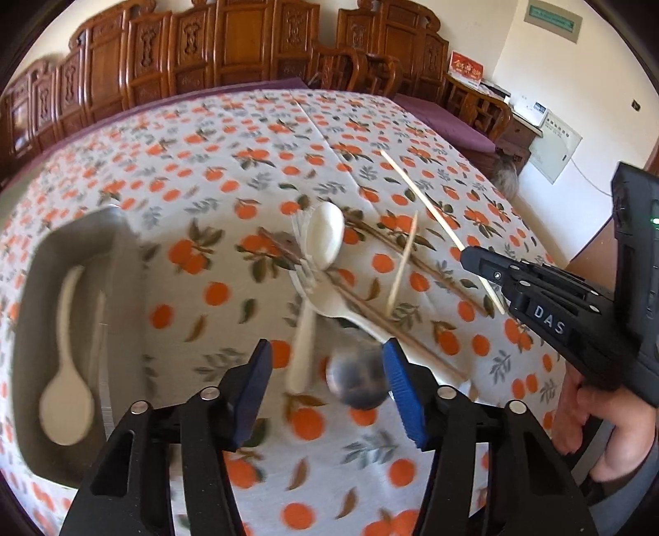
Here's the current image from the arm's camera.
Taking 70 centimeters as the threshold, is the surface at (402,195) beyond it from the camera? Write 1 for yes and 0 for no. 0
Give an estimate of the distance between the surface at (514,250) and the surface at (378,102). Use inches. Somewhere around 19.9 inches.
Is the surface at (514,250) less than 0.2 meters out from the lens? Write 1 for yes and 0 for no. 0
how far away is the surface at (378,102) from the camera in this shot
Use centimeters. That's 53.2 centimeters.
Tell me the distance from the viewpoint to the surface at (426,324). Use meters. It's about 0.195 meters away.
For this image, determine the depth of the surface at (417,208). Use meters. Depth: 0.279 meters.
